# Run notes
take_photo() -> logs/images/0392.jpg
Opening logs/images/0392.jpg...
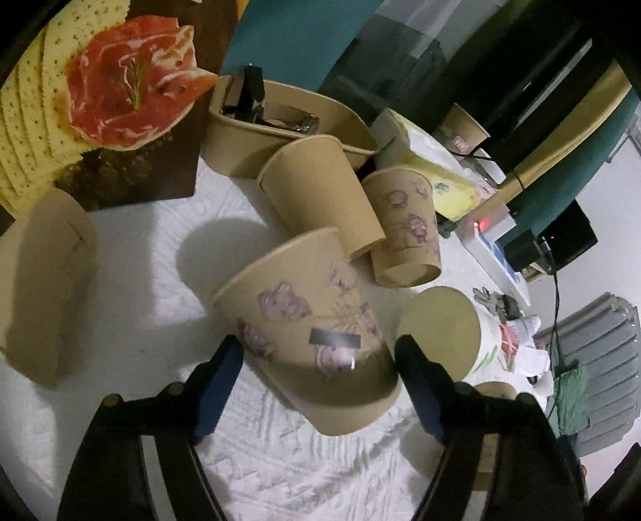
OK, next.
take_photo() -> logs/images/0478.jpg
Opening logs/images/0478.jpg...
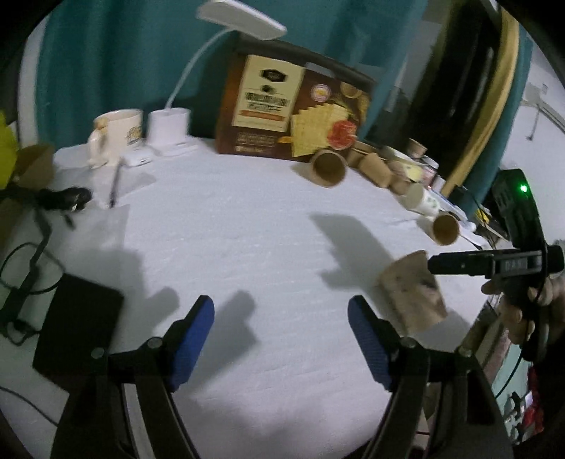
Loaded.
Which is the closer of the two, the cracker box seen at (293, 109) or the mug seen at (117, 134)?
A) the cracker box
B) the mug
B)
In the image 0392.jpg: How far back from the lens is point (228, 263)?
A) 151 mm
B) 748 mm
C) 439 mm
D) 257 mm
A)
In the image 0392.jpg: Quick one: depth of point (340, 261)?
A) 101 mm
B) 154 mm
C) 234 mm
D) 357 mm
A)
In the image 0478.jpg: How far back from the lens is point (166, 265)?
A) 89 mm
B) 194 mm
B)
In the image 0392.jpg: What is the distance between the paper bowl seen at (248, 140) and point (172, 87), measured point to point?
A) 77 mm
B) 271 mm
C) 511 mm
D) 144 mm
A)
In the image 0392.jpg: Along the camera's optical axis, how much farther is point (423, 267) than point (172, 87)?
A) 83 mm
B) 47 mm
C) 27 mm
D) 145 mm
A)
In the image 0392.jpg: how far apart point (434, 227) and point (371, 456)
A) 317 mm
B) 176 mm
B)
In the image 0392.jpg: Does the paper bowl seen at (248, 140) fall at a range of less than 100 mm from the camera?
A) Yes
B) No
B)
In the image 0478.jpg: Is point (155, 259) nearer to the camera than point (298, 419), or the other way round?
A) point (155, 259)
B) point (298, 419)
B)
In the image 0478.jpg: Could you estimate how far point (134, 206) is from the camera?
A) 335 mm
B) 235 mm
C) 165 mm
B)
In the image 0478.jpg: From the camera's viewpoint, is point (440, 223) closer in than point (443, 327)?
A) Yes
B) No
B)
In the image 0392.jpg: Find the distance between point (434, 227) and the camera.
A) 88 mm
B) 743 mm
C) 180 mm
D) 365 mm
C)
